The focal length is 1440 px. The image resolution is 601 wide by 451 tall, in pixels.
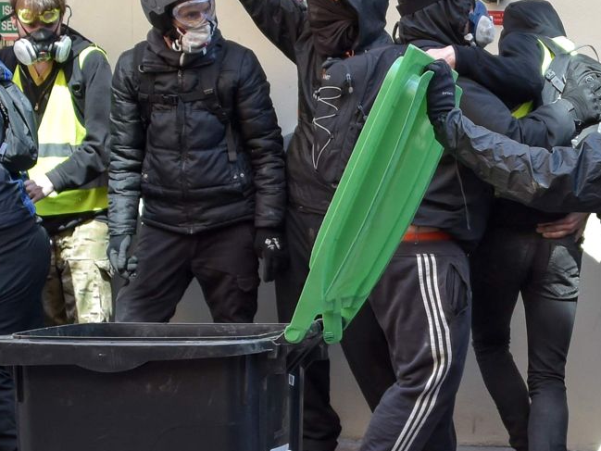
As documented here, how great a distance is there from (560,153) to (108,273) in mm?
3225

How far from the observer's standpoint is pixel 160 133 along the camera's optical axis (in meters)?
5.68

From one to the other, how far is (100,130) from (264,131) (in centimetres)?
90

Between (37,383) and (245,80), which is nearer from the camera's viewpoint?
(37,383)

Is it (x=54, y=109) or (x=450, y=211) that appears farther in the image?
(x=54, y=109)

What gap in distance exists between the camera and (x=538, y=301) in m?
5.26

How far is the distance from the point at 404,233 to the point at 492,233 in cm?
110

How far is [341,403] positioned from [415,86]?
3.01 meters

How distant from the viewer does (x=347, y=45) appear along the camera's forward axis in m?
5.10

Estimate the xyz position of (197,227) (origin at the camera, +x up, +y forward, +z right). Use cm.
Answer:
(-1, 568, -39)

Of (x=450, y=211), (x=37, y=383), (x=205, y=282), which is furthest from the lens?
(x=205, y=282)

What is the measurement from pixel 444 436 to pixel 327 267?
5.93 feet

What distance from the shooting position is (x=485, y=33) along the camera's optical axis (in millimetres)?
5144

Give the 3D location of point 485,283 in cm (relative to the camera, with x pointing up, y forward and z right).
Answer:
(-21, 522, 67)

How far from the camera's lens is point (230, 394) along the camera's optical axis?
3517 millimetres

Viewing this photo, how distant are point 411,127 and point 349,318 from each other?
0.53 meters

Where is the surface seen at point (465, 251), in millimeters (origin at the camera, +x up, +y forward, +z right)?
(-91, 5038, 578)

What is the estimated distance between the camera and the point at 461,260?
5.01 m

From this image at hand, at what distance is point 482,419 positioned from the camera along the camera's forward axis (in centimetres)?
635

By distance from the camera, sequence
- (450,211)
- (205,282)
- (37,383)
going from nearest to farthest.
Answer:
(37,383) < (450,211) < (205,282)

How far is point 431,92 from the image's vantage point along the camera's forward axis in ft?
12.1

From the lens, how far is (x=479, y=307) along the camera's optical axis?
5.29 m
